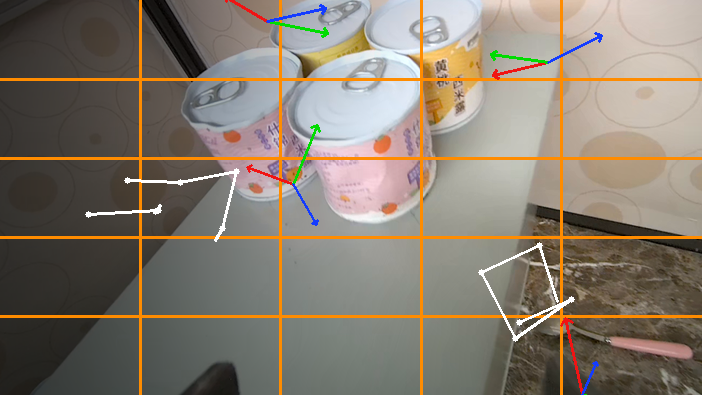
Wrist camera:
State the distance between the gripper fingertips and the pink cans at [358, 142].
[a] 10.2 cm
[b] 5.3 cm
a

